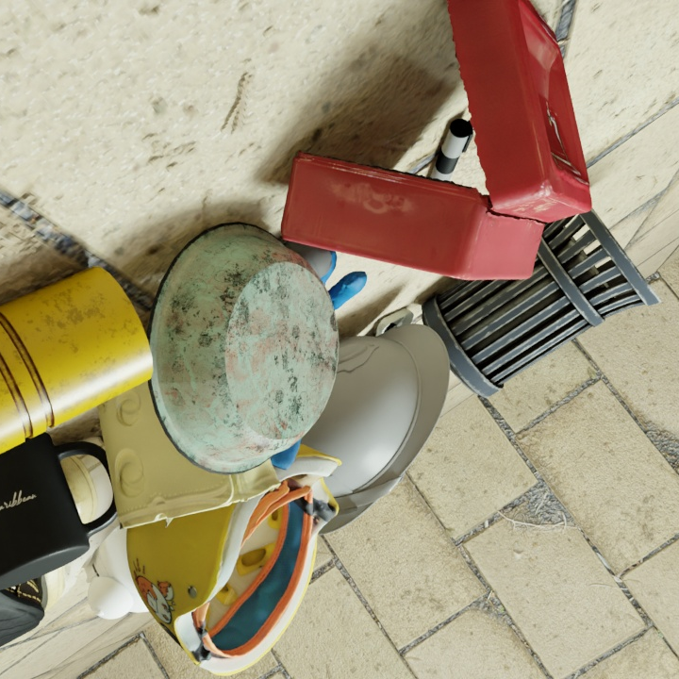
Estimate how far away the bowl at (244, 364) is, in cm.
53.2
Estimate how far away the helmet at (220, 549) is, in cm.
79.4
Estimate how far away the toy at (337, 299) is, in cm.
70.4
